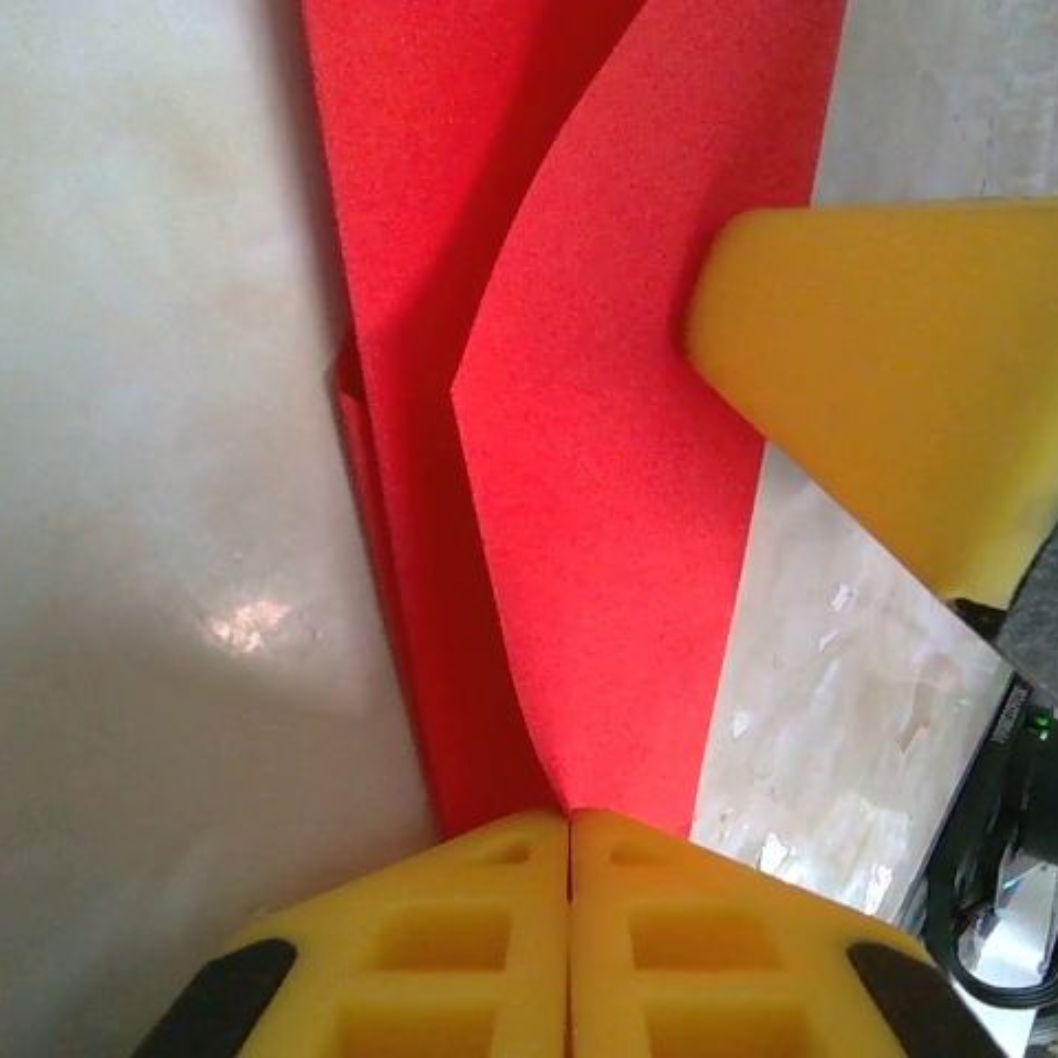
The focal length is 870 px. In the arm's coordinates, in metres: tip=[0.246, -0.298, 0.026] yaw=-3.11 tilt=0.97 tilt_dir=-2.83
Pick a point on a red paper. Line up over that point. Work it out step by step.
Red paper: pixel (609, 472)
Going straight down, the gripper lands at: (485, 817)
Error right in the picture ≈ 0.015 m
Error up in the picture ≈ 0.039 m
Picture right, in the arm's axes = (cos(yaw), sin(yaw)) = (cos(-3.11), sin(-3.11)) = (-1.000, -0.032)
Picture up, in the arm's axes = (-sin(yaw), cos(yaw)) = (0.032, -1.000)
Move = error right × picture right + error up × picture up = 0.015 × (-1.000, -0.032) + 0.039 × (0.032, -1.000) = (-0.014, -0.039) m
Goal = tip + move = (0.246, -0.298) + (-0.014, -0.039) = (0.232, -0.337) m
Length of the move = √((-0.014)² + (-0.039)²) = 0.041 m
Lined up already (within 0.02 m)? 0.041 ≥ 0.02, so no
